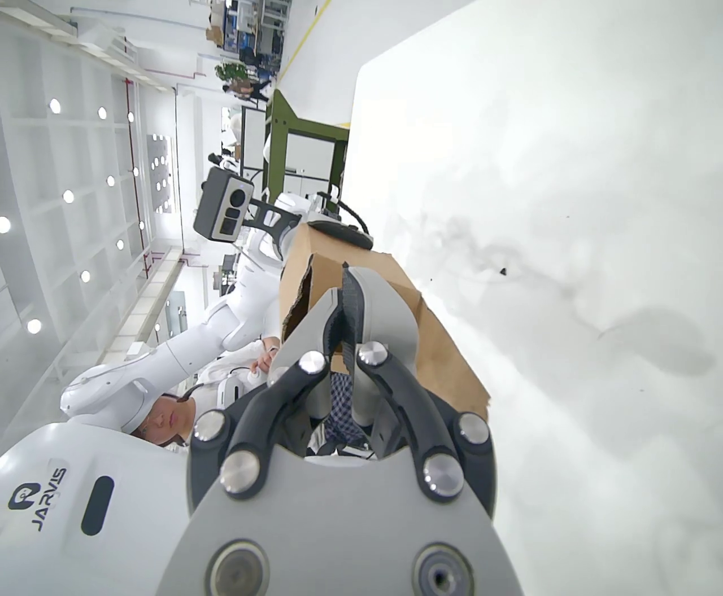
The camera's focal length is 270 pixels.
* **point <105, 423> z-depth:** 0.424 meters
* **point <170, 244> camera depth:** 5.689 meters
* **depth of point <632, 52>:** 0.168 meters
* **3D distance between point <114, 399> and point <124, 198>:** 6.797 meters
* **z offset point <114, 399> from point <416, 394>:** 0.375 meters
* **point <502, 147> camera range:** 0.279 meters
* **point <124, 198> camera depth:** 5.268 meters
